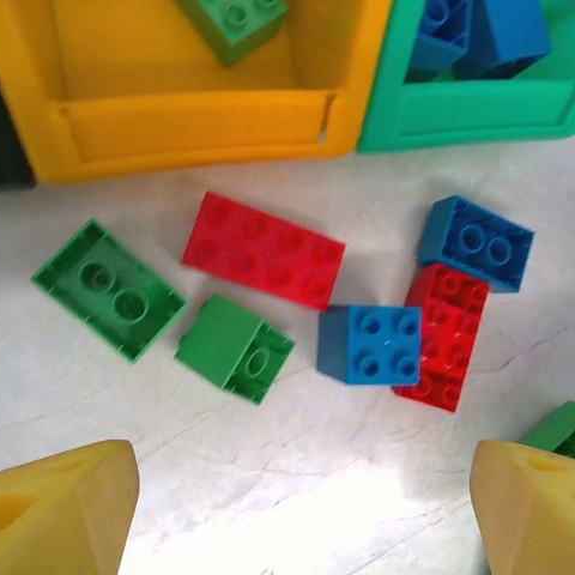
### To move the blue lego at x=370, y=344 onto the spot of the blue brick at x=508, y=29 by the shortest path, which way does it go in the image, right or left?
Right

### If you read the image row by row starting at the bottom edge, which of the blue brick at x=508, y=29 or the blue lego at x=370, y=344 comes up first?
The blue lego

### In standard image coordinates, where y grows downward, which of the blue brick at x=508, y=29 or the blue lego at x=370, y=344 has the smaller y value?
The blue brick

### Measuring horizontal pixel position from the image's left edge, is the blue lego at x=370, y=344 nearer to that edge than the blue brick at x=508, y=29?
Yes

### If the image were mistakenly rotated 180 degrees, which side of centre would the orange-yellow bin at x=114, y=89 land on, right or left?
Right

